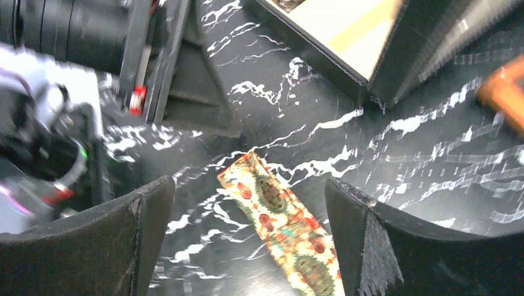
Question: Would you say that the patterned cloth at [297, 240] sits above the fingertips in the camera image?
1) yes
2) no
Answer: 2

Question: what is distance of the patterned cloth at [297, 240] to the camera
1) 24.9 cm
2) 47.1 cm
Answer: 1

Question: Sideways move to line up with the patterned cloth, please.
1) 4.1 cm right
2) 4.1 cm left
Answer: 1

